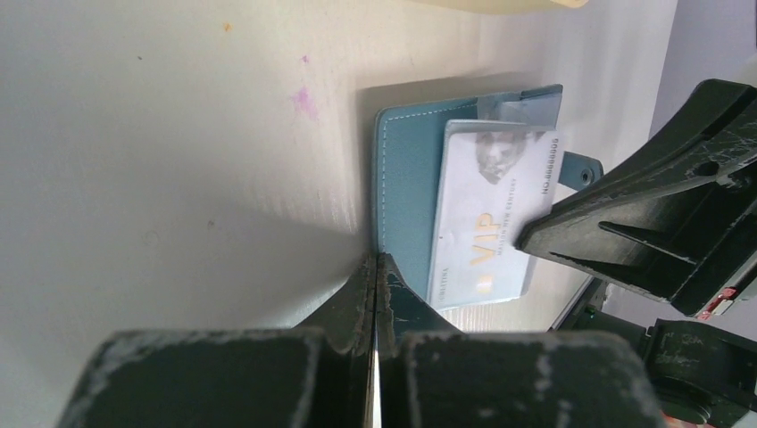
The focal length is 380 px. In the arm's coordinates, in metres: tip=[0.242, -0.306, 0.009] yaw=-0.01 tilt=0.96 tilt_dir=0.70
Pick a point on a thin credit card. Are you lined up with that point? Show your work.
Thin credit card: at (503, 160)
Where the gripper would land if lowered straight down: (367, 257)
Error right in the image ≈ 0.053 m
Error up in the image ≈ 0.035 m
Image right, in the arm's axes = (cos(yaw), sin(yaw)) = (cos(-0.01), sin(-0.01)) = (1.000, -0.010)
Image up, in the arm's axes = (-sin(yaw), cos(yaw)) = (0.010, 1.000)
Move = error right × image right + error up × image up = 0.053 × (1.000, -0.010) + 0.035 × (0.010, 1.000) = (0.053, 0.034) m
Goal = tip + move = (0.242, -0.306) + (0.053, 0.034) = (0.295, -0.272) m
Length of the move = √(0.053² + 0.034²) = 0.063 m
Lined up (within 0.02 m)? 0.063 ≥ 0.02, so no
